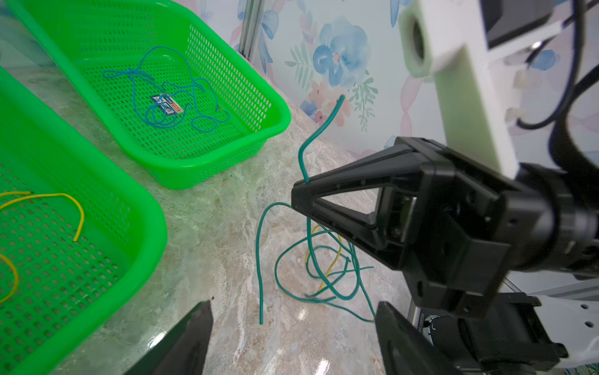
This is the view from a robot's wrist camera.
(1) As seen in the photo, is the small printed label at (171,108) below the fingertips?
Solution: No
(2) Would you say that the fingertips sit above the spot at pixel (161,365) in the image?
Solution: Yes
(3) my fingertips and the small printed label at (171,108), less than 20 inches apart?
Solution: Yes
